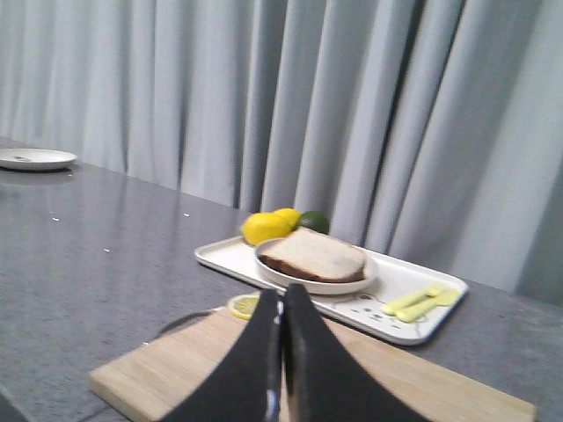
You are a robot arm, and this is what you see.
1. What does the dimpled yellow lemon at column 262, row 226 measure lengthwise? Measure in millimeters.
Around 80 mm long.
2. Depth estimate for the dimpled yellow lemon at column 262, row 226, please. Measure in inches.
The depth is 29.7 in.
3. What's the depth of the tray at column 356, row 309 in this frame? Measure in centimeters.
It's 57.6 cm away.
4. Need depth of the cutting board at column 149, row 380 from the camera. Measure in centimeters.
Somewhere near 37.1 cm.
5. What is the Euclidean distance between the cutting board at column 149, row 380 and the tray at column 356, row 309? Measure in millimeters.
Just about 296 mm.
